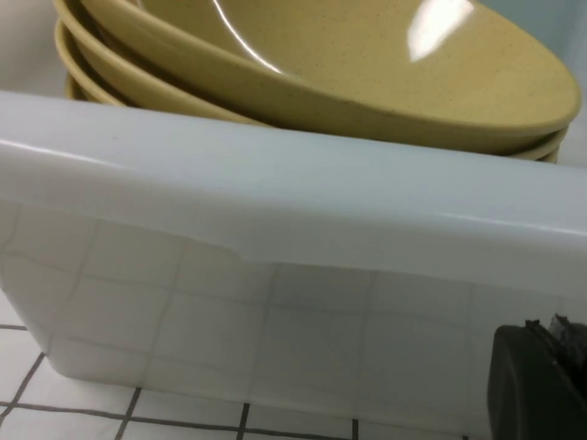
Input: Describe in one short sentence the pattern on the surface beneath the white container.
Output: The white surface has a grid of dark lines.
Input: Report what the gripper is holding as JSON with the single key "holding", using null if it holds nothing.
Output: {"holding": null}
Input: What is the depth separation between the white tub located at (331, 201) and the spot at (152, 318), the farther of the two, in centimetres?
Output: 6.9 cm.
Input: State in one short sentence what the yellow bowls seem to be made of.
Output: The yellow bowls seem to be made of glossy plastic or melamine.
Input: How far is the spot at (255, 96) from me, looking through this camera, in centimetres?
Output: 15.1 cm.
